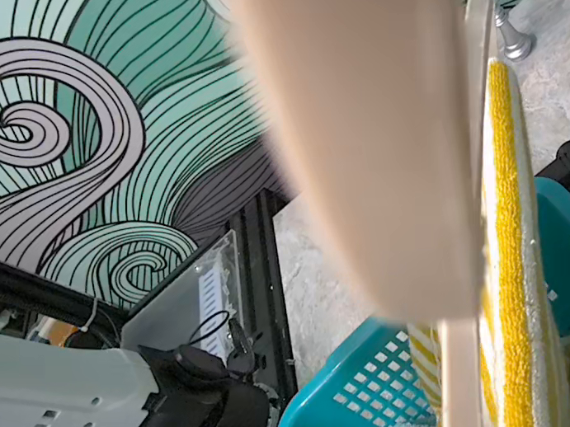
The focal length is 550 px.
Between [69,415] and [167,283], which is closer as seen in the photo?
[69,415]

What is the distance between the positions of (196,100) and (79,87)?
11.2cm

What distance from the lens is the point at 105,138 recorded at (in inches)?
28.40

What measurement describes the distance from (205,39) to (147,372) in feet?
1.11

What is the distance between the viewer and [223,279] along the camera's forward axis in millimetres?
759

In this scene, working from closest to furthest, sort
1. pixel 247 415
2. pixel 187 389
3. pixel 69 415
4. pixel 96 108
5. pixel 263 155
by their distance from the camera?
pixel 69 415 < pixel 187 389 < pixel 247 415 < pixel 96 108 < pixel 263 155

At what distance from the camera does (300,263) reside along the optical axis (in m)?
0.66

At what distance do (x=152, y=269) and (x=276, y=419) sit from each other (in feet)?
1.16

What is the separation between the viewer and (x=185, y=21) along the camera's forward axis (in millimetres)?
646

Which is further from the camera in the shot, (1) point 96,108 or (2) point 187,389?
(1) point 96,108

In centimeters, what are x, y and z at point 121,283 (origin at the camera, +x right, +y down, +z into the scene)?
(-20.6, 9.2, 85.7)

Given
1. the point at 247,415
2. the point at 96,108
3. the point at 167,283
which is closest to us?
the point at 247,415

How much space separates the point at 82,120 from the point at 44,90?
0.04 m

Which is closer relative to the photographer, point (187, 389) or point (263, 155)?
point (187, 389)

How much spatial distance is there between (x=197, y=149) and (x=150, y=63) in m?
0.11

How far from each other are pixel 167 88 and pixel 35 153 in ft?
0.52

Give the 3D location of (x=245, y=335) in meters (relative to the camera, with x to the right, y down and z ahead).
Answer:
(-0.037, 0.127, 0.657)

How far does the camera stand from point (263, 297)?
67.2 cm

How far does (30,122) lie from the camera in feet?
2.31

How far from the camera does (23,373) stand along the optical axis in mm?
422

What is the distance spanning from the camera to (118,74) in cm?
67.7

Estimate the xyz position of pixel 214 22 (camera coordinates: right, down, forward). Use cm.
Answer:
(-6.4, -18.8, 64.9)

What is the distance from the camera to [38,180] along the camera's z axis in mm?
746
